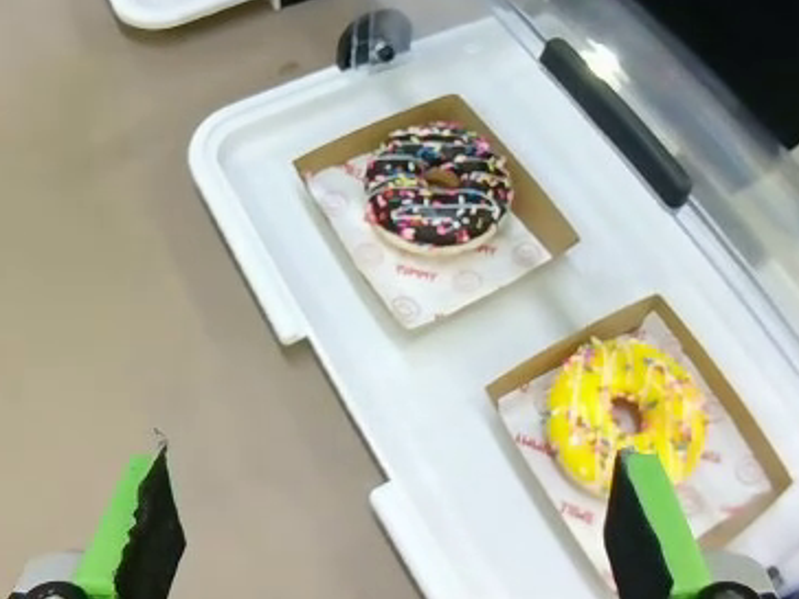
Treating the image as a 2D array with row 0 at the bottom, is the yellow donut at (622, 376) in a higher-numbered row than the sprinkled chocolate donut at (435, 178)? no
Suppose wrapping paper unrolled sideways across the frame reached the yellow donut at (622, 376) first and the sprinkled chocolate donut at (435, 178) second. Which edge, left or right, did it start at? right
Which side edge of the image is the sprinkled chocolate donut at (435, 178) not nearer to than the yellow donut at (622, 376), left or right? right
